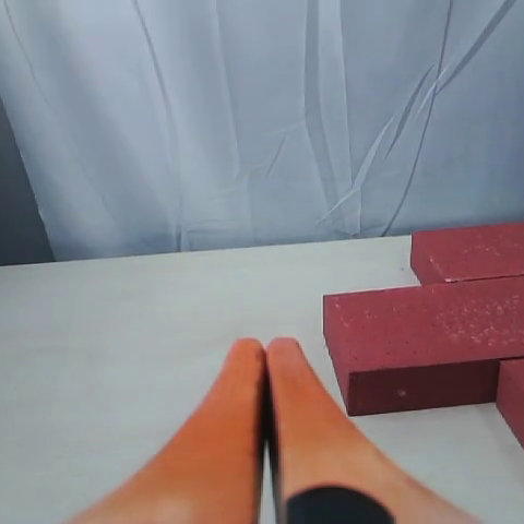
Locate an end brick and estimate the distance from the camera (centimetres). Answer: <457, 326>, 49.1 centimetres
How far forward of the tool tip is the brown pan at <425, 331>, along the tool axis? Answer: not in view
